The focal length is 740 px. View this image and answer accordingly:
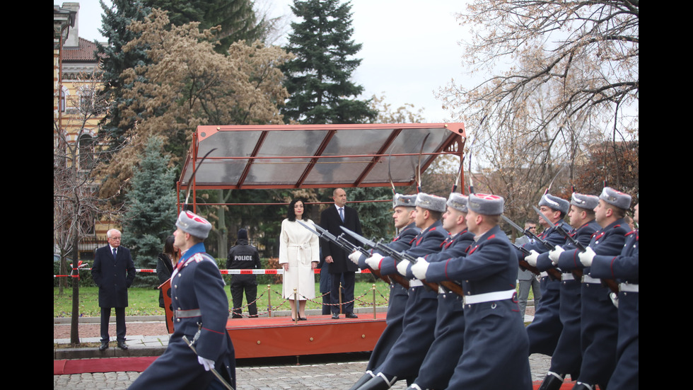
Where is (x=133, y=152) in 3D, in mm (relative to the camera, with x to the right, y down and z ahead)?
(-8727, -1737, 30094)

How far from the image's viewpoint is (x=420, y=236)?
269 inches

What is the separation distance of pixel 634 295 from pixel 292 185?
758cm

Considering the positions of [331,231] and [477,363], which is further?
[331,231]

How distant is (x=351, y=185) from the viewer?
42.3 ft

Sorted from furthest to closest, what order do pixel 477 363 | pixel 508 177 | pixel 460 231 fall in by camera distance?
pixel 508 177, pixel 460 231, pixel 477 363

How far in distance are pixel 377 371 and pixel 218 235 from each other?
29.1m

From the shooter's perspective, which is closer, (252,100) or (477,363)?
(477,363)

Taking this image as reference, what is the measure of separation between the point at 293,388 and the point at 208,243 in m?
31.6

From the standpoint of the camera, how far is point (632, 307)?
5.88 metres

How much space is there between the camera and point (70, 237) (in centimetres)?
2066

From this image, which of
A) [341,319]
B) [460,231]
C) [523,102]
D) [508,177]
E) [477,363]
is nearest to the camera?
[477,363]

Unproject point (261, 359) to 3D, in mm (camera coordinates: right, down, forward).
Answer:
(-1284, 2493, 11172)

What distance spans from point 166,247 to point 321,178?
288 cm

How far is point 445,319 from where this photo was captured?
232 inches

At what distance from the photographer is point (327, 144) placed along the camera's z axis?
1092 centimetres

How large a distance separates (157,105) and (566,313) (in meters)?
25.8

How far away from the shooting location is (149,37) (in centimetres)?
3169

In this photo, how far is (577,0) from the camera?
50.2 ft

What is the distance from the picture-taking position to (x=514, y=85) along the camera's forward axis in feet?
53.6

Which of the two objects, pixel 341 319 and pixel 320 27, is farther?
pixel 320 27

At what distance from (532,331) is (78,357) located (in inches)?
290

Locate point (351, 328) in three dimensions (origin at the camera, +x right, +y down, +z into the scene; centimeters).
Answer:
(8, 189, 1047)
